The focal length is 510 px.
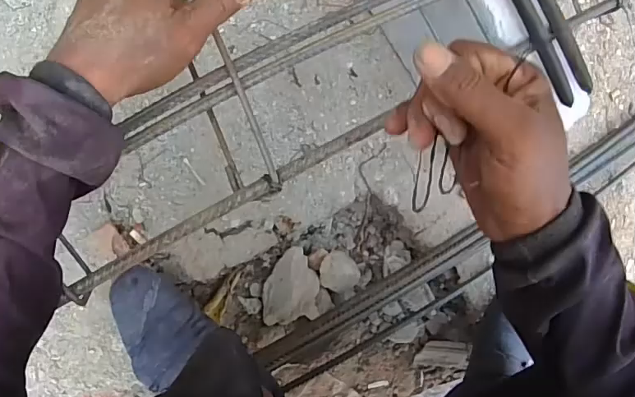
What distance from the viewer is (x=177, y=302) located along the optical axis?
0.529 metres

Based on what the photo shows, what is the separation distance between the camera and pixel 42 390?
0.497 m

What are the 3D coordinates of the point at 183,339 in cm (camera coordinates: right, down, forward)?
(-14.5, 15.5, 52.5)

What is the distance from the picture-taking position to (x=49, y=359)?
49.7cm

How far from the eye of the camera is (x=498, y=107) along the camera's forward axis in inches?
8.73

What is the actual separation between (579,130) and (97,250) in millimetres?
699

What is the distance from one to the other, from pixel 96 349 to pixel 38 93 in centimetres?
40.2

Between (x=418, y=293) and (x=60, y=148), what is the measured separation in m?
0.572

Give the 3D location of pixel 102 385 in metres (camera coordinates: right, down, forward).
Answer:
(-0.249, 0.220, 0.527)

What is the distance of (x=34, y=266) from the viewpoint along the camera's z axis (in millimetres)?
232

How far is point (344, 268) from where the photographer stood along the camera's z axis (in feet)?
2.157

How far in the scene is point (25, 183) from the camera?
211 mm

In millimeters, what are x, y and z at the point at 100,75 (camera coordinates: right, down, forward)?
(-104, -63, 229)

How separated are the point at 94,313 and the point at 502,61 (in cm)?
47.6

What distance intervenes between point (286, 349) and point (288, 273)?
0.099m

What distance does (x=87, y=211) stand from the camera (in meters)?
0.504

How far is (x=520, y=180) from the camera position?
0.229 m
